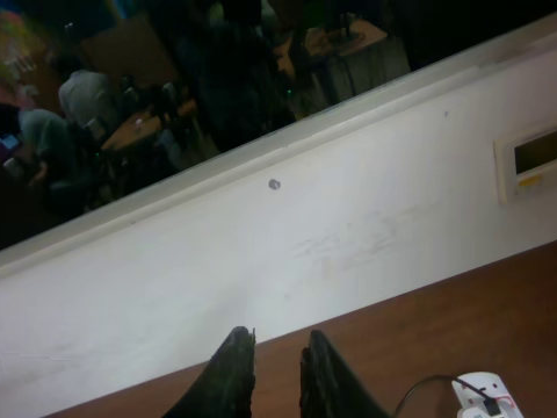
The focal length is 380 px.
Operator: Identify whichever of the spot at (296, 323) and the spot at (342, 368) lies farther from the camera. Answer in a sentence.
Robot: The spot at (296, 323) is further away.
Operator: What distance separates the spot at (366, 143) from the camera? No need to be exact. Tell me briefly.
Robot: Roughly 22 inches from the viewpoint.
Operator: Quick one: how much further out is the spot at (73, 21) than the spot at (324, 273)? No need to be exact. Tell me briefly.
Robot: Around 85 inches, I think.
